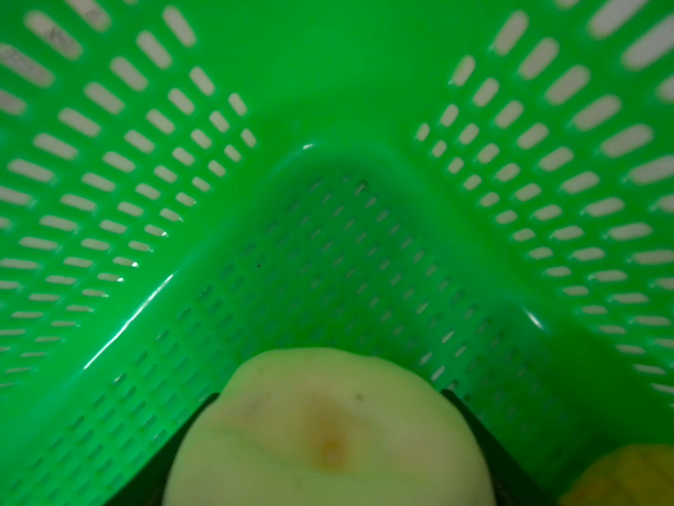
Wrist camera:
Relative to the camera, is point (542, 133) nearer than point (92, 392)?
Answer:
yep
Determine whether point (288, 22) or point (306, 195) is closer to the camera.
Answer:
point (288, 22)
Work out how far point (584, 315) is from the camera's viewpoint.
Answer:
about 10.5 cm
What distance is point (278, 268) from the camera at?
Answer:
about 11.0 cm
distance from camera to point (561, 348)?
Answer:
about 10.8 cm
